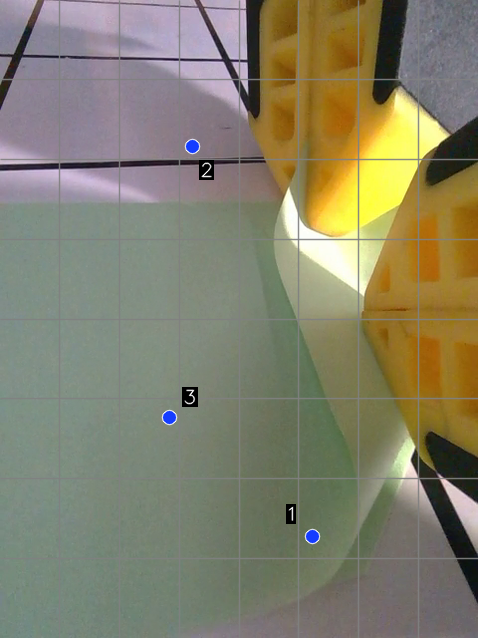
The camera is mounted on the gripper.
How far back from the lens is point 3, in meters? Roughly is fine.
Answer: Roughly 0.08 metres.
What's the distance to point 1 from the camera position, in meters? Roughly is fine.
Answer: About 0.06 metres from the camera.
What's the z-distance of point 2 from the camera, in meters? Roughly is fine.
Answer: About 0.14 metres from the camera.
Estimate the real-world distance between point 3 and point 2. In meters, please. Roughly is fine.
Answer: Approximately 0.11 metres.
